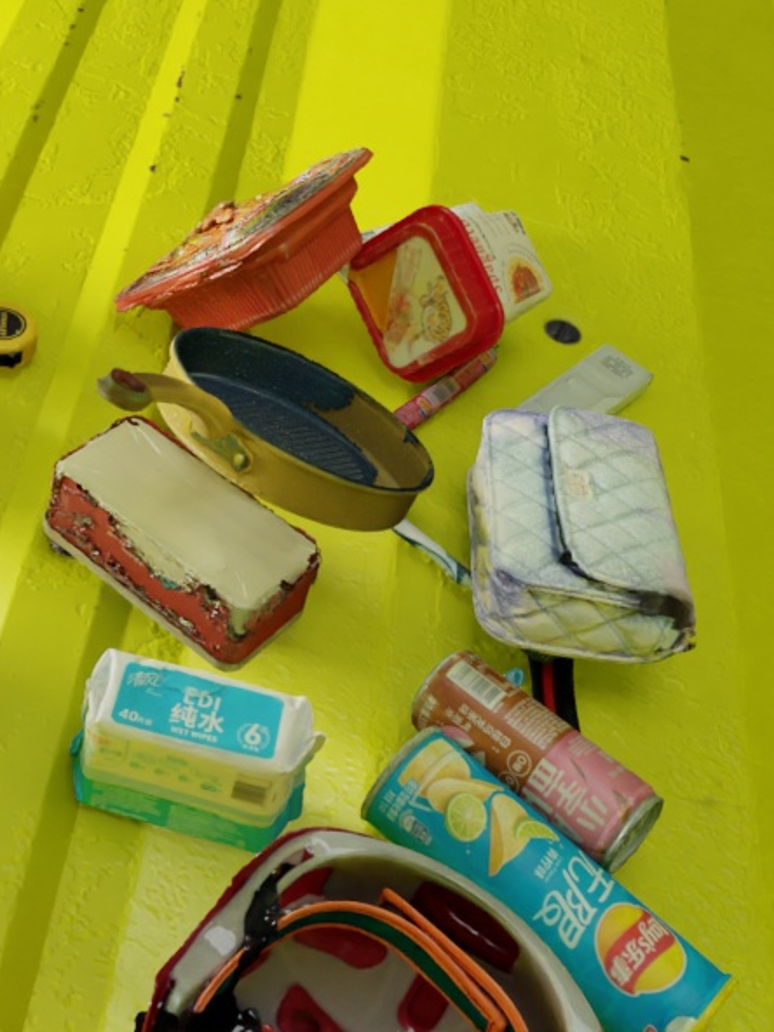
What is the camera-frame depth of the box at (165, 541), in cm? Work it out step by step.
Opposite edges: (67, 453), (292, 621)
Actual size across the line of sight: about 17.6 cm
Size in the image = sqrt((292 - 67)^2 + (621 - 453)^2) = 281 px
Focal length: about 1600 px
Distance from the camera = focal length * actual size / size in the image = 1600 * 17.6 / 281 = 100.2 cm
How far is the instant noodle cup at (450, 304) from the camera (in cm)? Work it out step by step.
Opposite edges: (364, 325), (531, 241)
Actual size across the line of sight: about 14.3 cm
Size in the image = sqrt((531 - 364)^2 + (325 - 241)^2) = 187 px
Distance from the camera = focal length * actual size / size in the image = 1600 * 14.3 / 187 = 122.4 cm
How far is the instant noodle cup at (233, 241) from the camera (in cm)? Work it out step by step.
Opposite edges: (114, 301), (356, 193)
Actual size across the line of sight: about 19.8 cm
Size in the image = sqrt((356 - 114)^2 + (301 - 193)^2) = 265 px
Distance from the camera = focal length * actual size / size in the image = 1600 * 19.8 / 265 = 119.5 cm
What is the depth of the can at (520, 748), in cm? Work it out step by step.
Opposite edges: (426, 677), (644, 839)
Actual size across the line of sight: about 15.9 cm
Size in the image = sqrt((644 - 426)^2 + (839 - 677)^2) = 272 px
Distance from the camera = focal length * actual size / size in the image = 1600 * 15.9 / 272 = 93.5 cm
